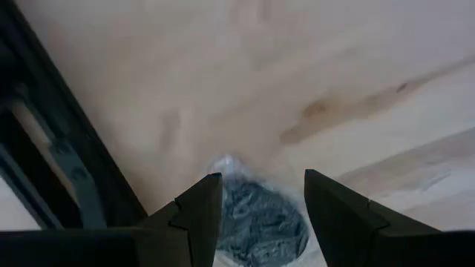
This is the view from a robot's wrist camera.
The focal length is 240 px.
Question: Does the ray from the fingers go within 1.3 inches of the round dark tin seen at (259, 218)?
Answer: no

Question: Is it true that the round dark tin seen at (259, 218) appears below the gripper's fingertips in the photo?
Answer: yes

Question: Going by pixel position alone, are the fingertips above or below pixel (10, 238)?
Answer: above

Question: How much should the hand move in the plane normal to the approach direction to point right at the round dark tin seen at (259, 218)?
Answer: right by 0.2 inches and down by 2.9 inches

